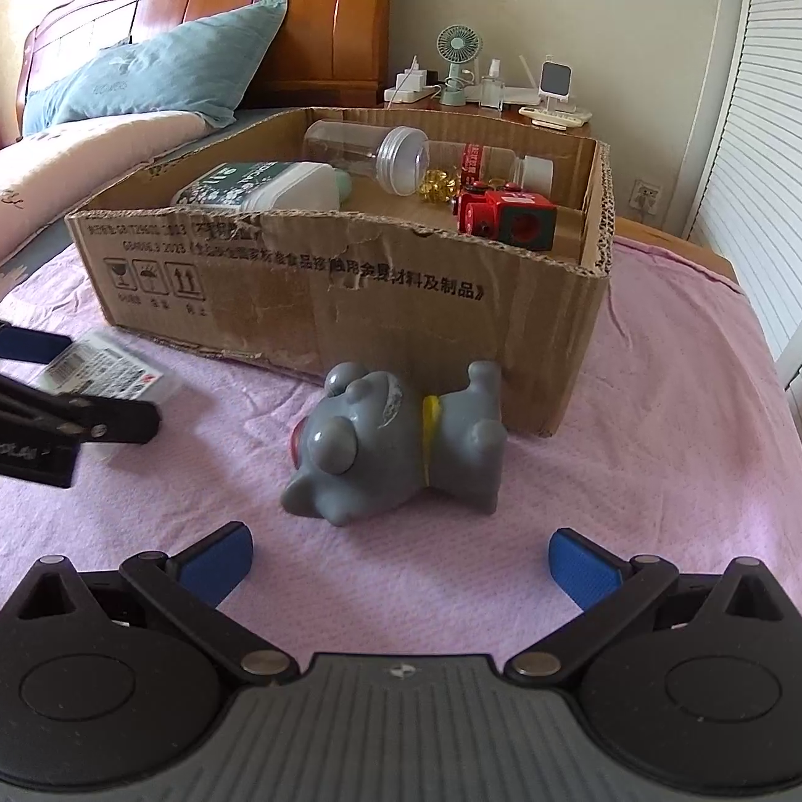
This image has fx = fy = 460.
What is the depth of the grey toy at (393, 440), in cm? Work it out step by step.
Actual size ≈ 4.3 cm
Opposite edges: (393, 375), (394, 508)
Size in the image = √((394 − 393)² + (508 − 375)²) = 133 px
Depth = focal length × actual size / size in the image = 460 × 4.3 / 133 = 14.9 cm
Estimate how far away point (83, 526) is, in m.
0.151
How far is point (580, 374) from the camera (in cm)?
21.0
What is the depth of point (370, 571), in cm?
14.7
